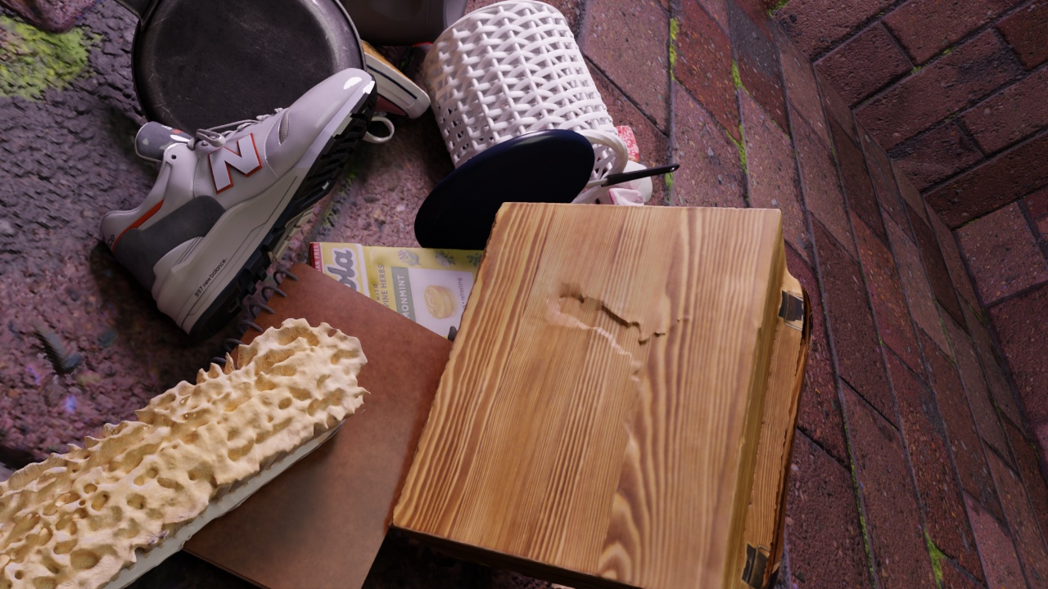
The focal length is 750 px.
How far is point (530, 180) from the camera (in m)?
0.792
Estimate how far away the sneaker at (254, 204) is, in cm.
56.0
